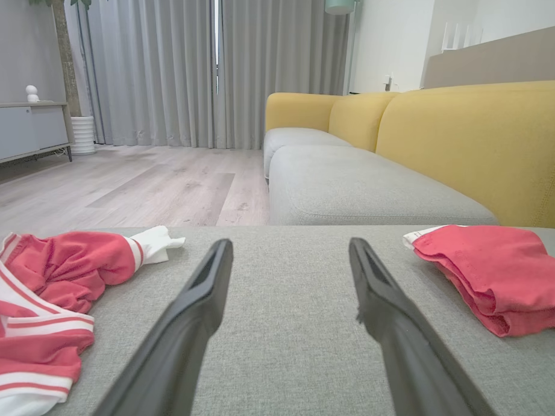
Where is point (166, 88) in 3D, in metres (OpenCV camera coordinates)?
(-1.268, -1.374, 3.481)

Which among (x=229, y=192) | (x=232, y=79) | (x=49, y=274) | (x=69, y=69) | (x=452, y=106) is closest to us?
(x=49, y=274)

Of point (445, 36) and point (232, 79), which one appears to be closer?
point (445, 36)

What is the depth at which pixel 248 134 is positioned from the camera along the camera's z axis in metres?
3.709

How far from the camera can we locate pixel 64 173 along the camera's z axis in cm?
223.9

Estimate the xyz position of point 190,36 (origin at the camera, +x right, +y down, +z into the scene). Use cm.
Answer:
(-96.2, -189.7, 335.6)

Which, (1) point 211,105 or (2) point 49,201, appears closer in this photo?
(2) point 49,201

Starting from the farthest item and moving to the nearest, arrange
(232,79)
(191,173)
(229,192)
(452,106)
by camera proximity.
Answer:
(232,79) → (191,173) → (229,192) → (452,106)

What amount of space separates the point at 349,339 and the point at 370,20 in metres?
3.176

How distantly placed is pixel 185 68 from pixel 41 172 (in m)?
1.928

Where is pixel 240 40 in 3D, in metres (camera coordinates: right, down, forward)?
(-0.409, -1.879, 3.400)

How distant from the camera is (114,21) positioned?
3265mm

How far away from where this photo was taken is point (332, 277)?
0.328 m

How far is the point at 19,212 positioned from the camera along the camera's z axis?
1486 millimetres

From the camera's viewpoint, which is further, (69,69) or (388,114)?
(69,69)

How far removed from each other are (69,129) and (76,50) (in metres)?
1.252

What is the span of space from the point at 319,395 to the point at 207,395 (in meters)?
0.078

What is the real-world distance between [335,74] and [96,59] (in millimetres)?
2708

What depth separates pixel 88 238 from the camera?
0.304 m

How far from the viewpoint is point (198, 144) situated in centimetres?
371.9

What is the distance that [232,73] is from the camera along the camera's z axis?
137.58 inches

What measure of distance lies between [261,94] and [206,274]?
375.6cm

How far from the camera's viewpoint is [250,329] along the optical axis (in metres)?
0.254
